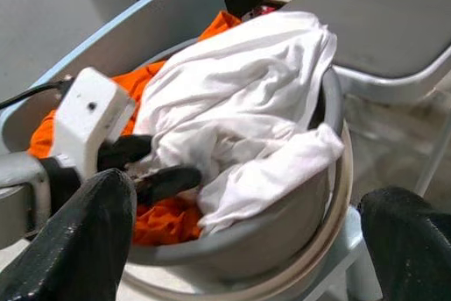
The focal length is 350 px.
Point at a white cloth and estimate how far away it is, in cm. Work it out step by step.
Position in the image: (227, 107)
Edges: (146, 164), (319, 86)
Span in pixels = √((319 − 146)² + (164 − 86)²) = 190 px
True span ≈ 19.6 cm
Depth = focal length × true span ÷ span in pixels = 350 × 19.6 ÷ 190 = 36.1 cm
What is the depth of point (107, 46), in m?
0.478
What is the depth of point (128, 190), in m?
0.097
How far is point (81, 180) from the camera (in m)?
0.268
